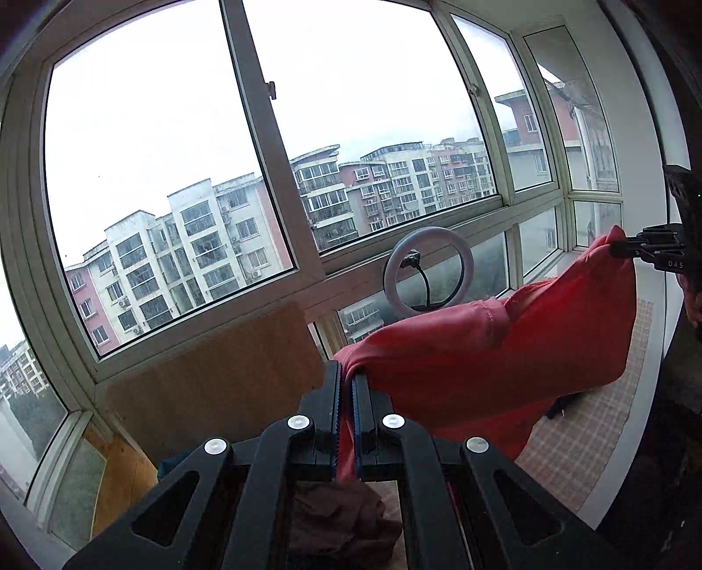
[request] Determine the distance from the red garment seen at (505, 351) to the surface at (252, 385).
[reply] 60.4 cm
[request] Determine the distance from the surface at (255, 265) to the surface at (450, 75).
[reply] 108.5 cm
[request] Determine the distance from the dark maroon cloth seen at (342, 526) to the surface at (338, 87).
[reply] 109.7 cm
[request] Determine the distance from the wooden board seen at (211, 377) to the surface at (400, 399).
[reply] 58.5 cm
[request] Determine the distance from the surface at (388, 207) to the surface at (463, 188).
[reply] 36.1 cm
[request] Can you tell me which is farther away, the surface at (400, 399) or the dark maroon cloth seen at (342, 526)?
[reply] the dark maroon cloth seen at (342, 526)
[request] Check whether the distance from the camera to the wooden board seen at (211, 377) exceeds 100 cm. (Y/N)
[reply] N
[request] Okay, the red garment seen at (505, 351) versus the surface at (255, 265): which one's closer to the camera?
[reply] the red garment seen at (505, 351)
